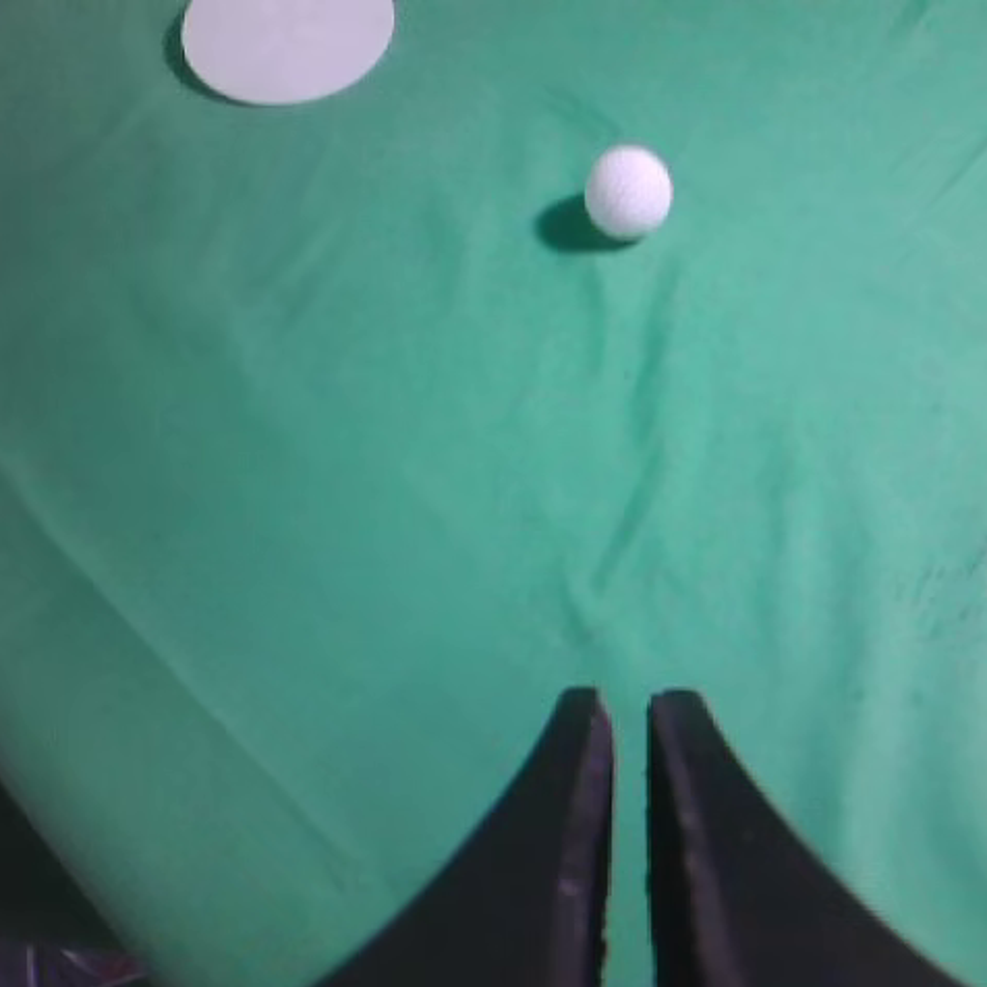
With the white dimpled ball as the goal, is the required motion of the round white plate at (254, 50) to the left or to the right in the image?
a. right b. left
a.
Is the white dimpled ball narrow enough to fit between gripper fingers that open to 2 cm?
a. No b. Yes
a.
